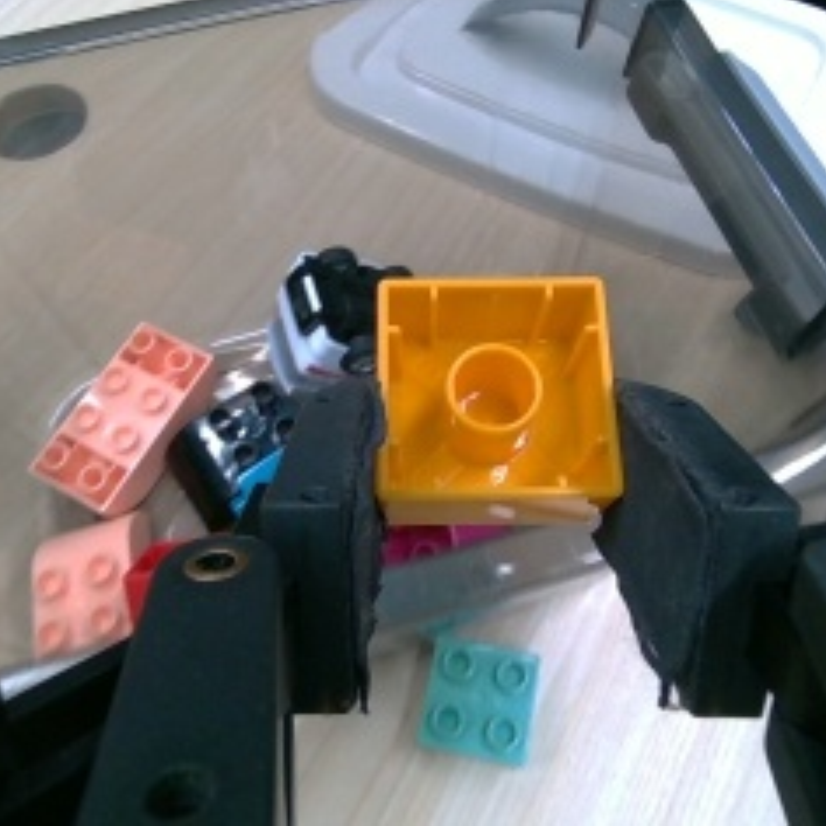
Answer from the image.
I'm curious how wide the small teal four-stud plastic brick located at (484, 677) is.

1.2 inches

